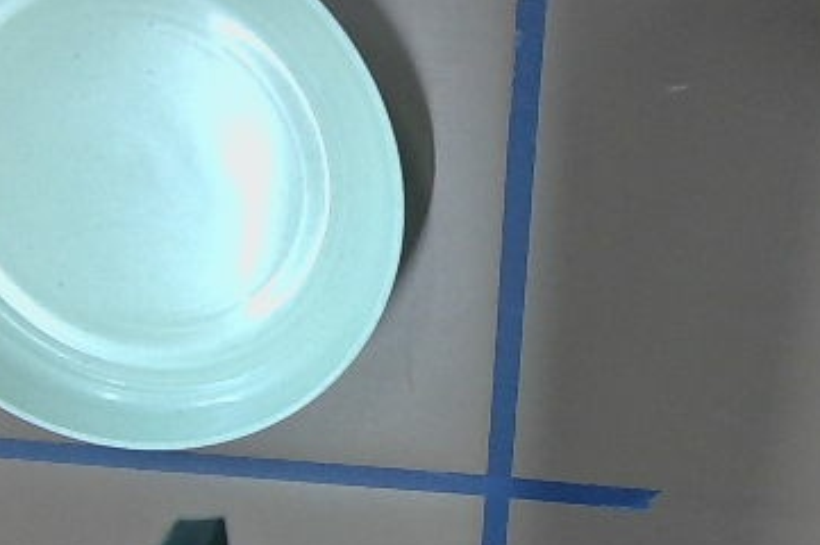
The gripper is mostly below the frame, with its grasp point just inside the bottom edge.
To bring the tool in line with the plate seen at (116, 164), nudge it left.
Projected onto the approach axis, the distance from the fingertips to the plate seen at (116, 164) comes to 9 inches.
